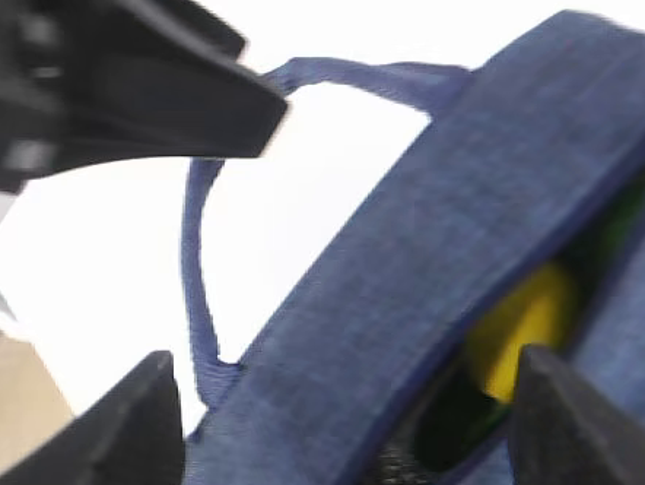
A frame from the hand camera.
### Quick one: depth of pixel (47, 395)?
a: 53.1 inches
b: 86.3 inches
a

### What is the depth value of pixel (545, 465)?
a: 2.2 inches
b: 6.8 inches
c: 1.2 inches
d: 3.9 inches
d

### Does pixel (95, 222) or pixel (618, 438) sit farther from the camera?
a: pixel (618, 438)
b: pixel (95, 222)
b

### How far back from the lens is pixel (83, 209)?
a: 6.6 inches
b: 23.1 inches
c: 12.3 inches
b

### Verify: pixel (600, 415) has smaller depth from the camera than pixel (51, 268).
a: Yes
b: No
a

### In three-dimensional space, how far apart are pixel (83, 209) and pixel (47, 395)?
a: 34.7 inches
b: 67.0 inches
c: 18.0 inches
a

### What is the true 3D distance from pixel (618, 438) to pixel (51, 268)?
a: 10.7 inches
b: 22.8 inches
b

